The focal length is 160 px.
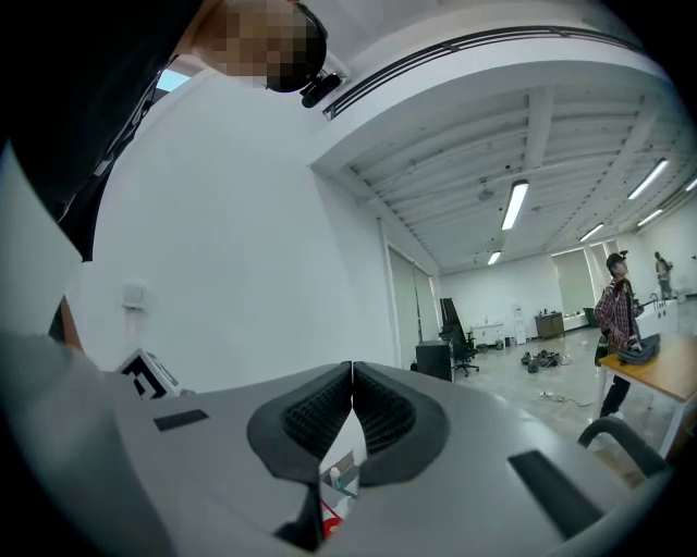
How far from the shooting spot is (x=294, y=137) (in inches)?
42.08

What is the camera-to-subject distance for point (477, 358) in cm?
354.3

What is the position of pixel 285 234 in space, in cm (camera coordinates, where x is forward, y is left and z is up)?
(89.5, 39.8, 26.6)

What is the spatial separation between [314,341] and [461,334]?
14.937 feet

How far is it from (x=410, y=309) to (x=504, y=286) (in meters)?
3.523

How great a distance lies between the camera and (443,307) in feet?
14.859

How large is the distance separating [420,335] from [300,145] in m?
3.747

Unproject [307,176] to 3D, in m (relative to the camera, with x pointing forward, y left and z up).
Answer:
(1.128, 0.362, 0.804)

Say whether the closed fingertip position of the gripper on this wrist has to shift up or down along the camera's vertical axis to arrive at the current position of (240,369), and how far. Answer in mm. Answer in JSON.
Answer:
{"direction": "down", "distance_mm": 324}

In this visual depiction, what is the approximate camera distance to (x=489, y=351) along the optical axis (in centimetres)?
378.1

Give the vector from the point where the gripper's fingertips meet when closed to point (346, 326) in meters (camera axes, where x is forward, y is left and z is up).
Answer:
(1.067, 0.047, -0.290)

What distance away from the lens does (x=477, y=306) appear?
4.213 m

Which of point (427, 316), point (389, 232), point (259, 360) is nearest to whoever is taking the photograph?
point (259, 360)

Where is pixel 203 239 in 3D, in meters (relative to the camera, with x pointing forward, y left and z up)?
(0.536, 0.635, 0.169)

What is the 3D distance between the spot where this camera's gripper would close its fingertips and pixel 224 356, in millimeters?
712

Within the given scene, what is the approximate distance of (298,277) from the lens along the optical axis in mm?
920

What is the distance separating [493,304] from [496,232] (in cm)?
237.1

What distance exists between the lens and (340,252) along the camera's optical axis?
4.200ft

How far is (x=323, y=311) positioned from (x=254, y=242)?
0.574 meters

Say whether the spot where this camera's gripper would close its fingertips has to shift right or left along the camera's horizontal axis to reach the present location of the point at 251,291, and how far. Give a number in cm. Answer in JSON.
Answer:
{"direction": "left", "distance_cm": 46.7}

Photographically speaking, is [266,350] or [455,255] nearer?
[266,350]

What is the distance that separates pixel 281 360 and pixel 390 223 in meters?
2.184

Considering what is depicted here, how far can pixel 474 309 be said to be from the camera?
425.5 cm

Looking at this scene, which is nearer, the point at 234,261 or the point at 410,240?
the point at 234,261

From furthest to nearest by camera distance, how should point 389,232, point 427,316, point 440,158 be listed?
point 427,316 → point 389,232 → point 440,158

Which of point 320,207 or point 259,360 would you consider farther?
point 320,207

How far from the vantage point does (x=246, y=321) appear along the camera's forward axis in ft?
2.091
